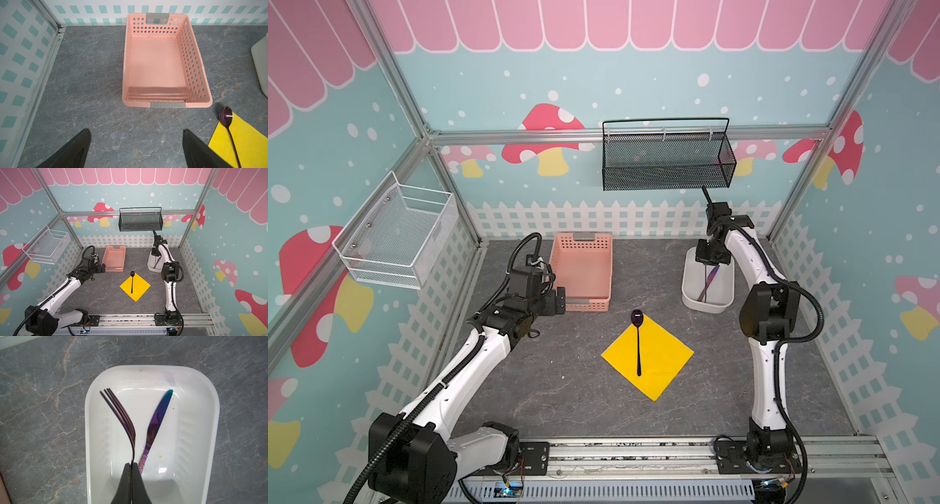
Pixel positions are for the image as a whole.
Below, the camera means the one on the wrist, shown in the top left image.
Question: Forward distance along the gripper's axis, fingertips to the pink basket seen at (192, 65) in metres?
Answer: around 0.213m

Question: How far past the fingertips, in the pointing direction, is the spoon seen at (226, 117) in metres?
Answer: around 0.128m

